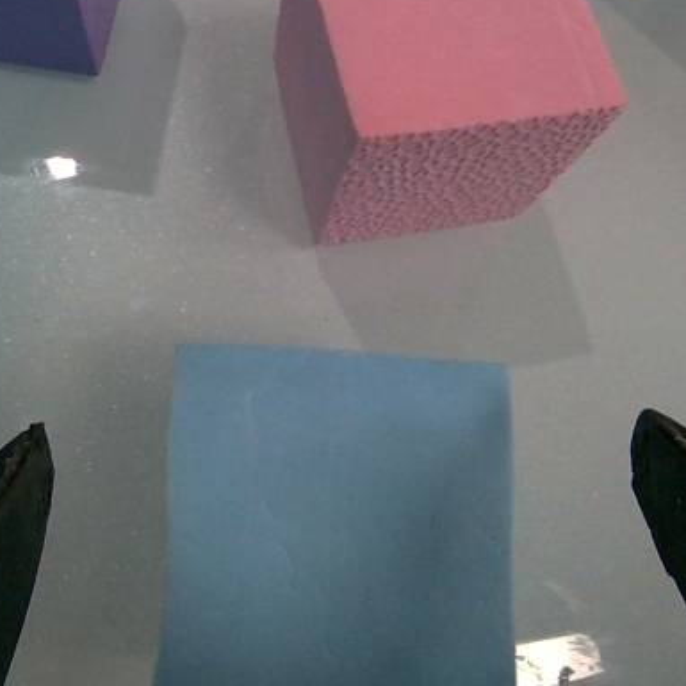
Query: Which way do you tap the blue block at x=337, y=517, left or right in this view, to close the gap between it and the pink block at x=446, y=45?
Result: right
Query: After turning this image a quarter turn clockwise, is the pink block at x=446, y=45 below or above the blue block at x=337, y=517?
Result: below
